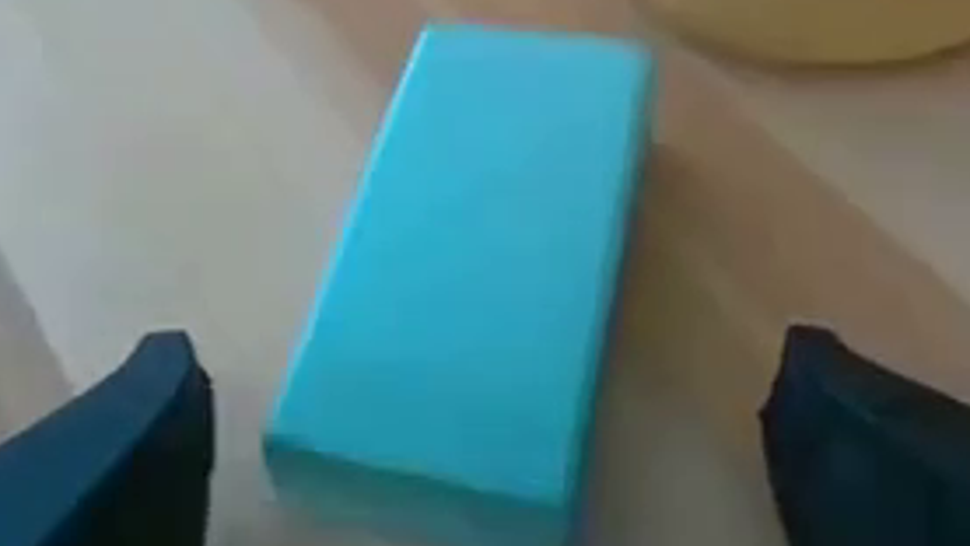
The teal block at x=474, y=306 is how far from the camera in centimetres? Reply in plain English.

Approximately 11.0 cm.

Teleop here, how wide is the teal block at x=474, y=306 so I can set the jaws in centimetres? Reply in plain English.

About 2.8 cm across.

